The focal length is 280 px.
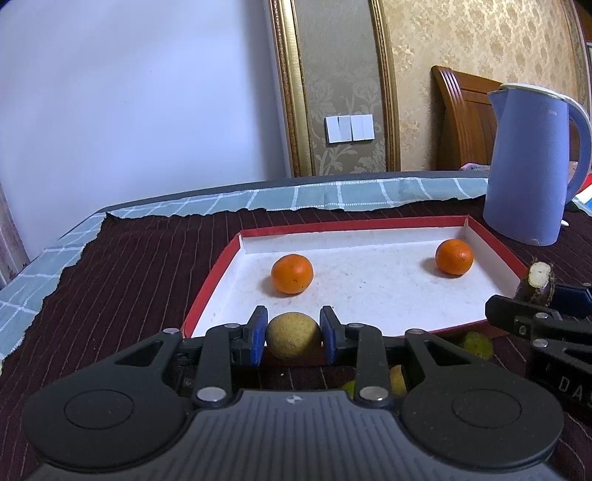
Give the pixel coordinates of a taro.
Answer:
[538, 283]

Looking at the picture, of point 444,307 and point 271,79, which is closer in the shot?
point 444,307

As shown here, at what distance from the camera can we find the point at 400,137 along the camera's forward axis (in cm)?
96.4

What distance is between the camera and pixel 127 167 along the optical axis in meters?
0.847

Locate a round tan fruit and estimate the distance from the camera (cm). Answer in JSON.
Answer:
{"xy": [293, 336], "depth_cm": 12.6}

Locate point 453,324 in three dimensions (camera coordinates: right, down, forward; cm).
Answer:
(14.4, 7.0, 21.2)

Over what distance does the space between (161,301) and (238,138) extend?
2.425ft

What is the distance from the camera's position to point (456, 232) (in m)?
0.333

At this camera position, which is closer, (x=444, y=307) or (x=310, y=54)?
(x=444, y=307)

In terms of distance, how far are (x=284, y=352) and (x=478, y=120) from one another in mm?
1231

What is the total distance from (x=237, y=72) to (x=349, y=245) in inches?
30.44

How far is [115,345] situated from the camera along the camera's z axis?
0.766 ft

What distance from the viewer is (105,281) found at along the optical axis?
0.348 m

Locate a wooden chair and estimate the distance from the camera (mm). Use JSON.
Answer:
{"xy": [459, 122], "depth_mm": 856}

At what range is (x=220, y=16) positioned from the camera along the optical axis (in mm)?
675

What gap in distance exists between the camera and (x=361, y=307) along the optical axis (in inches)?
10.01

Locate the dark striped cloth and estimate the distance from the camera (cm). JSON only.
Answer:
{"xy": [130, 278], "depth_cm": 35.0}

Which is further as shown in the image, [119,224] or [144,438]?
[119,224]

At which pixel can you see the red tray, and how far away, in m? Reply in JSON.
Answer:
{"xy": [211, 274], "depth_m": 0.275}

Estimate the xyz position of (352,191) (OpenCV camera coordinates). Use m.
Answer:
(0.118, -0.110, 0.544)

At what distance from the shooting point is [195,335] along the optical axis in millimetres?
215

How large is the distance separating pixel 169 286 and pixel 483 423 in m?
0.344
